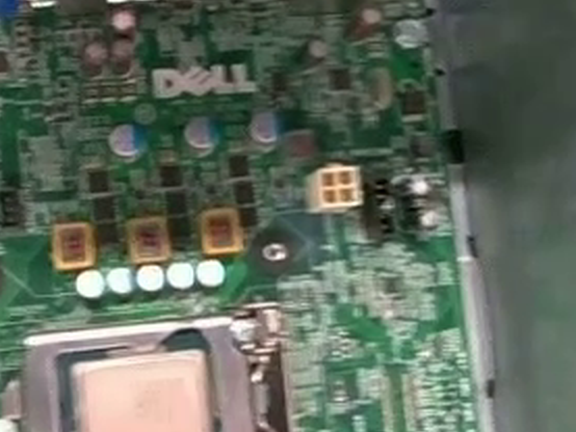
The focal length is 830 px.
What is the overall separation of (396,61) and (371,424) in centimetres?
9.4

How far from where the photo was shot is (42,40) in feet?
0.66

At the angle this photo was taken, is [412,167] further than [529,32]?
Yes

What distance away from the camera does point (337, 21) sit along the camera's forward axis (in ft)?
0.72

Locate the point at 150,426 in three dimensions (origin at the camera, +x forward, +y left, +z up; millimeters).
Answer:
(190, 32, -50)

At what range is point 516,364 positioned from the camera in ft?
0.71

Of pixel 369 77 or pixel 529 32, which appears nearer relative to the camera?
pixel 529 32

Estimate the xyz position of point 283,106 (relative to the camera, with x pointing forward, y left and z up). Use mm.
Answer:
(213, 1, 28)

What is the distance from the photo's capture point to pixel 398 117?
0.22 metres

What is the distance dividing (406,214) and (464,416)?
0.05m

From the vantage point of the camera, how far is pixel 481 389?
0.23 meters

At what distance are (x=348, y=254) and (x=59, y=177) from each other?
0.07 m

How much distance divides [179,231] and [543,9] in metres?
0.10

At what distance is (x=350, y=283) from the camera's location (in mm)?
212

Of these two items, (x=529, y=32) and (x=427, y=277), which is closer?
(x=529, y=32)

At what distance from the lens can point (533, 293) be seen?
205mm

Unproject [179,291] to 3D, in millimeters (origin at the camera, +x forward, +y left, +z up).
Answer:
(200, 27, -19)

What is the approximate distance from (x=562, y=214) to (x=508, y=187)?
24 mm

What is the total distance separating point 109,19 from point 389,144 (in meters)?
0.08

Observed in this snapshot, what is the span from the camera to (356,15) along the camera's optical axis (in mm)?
217

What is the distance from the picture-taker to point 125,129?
195 millimetres
